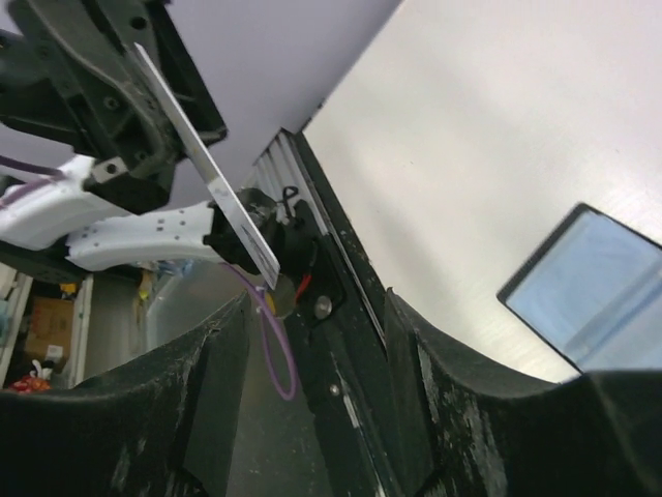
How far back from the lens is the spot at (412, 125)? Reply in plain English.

Depth: 49.8 cm.

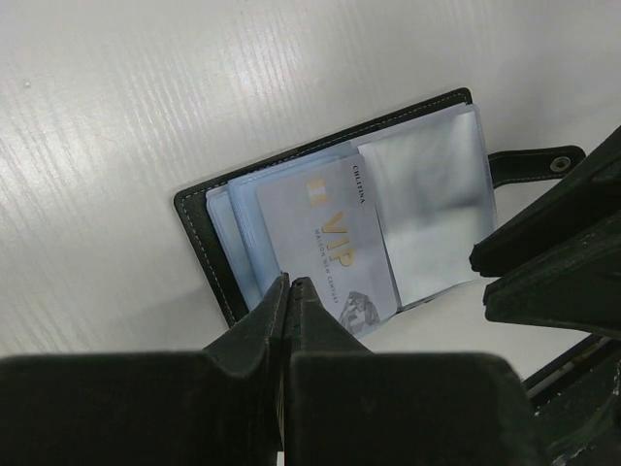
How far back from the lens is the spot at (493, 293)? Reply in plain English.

Depth: 12.9 cm.

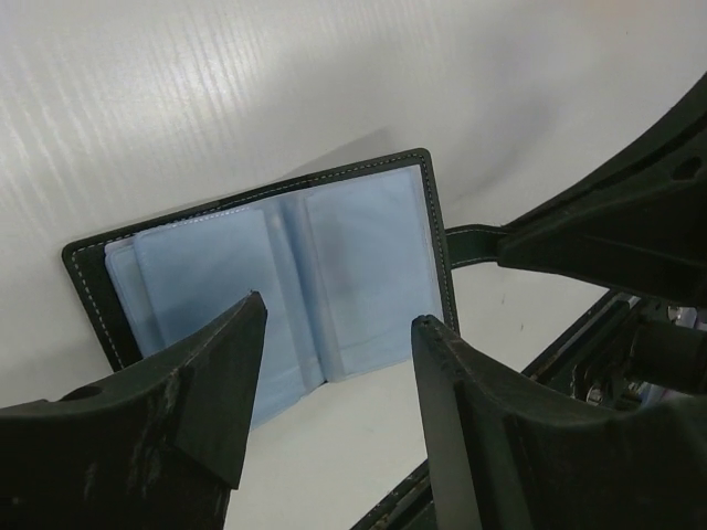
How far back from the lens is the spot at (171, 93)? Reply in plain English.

Depth: 16.3 cm.

